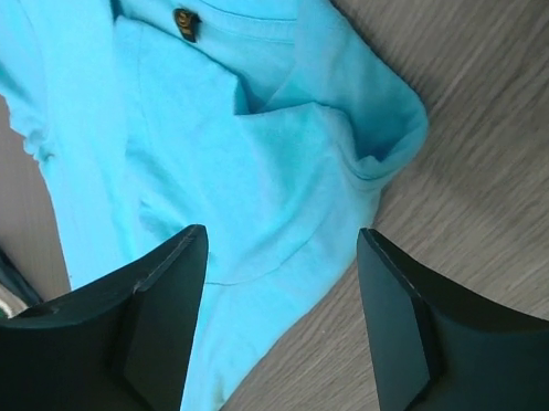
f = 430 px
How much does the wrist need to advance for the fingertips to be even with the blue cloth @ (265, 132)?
~81mm
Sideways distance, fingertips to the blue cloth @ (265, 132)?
Left by 9mm
